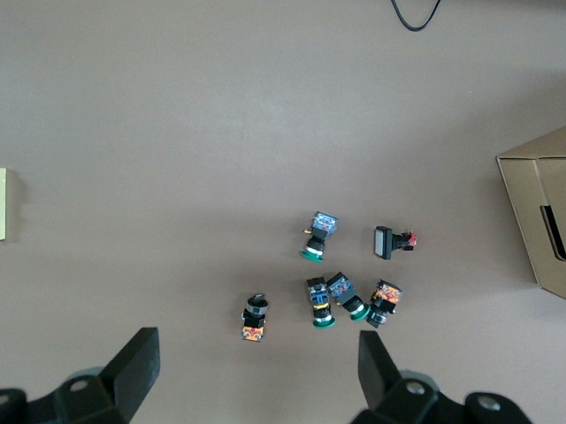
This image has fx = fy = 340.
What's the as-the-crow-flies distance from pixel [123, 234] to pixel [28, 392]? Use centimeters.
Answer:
34.5 cm
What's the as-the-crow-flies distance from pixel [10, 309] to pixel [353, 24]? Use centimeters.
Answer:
75.0 cm
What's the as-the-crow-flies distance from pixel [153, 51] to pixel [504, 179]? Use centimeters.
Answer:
60.9 cm
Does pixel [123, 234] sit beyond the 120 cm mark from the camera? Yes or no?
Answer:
no
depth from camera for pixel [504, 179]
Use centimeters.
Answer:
56.7 cm
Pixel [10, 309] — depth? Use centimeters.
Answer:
59.0 cm
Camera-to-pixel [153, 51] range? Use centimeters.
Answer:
53.6 cm
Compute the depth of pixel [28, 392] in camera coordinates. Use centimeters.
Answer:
61.1 cm
